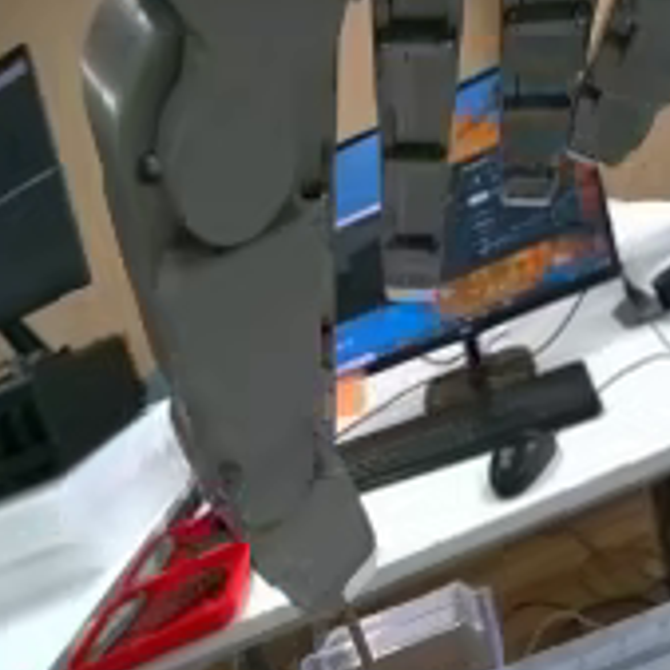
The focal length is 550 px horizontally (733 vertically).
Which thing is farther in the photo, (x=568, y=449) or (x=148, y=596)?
(x=148, y=596)

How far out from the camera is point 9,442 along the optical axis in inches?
38.40

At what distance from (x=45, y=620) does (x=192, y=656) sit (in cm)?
38.2

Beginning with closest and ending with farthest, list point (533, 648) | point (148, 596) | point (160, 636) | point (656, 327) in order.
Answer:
point (160, 636) < point (148, 596) < point (656, 327) < point (533, 648)

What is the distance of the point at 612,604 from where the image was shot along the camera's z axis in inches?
58.53

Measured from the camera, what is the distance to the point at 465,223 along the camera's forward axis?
0.951m

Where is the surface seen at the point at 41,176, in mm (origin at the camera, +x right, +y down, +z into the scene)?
(-524, -214, 1023)

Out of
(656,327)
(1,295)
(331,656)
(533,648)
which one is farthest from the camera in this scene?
(533,648)

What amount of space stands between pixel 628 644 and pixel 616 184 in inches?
94.61

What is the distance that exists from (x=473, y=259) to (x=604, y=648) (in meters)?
0.693

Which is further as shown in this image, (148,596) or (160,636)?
(148,596)

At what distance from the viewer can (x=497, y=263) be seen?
0.939 m

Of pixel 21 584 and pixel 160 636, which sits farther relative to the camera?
pixel 21 584

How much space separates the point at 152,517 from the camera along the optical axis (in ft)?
3.647

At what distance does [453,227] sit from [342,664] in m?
0.741

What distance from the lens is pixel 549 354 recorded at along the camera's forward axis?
0.970m

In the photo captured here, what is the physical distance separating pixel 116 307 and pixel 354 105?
146.5cm

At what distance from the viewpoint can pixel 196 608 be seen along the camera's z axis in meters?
0.680

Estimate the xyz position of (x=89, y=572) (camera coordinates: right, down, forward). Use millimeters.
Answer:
(-419, 308, 959)

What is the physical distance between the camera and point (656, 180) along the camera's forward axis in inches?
91.33

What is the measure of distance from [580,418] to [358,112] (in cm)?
219.3

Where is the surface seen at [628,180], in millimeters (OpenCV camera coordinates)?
(1315, -524, 2334)

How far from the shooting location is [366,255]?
1003 mm
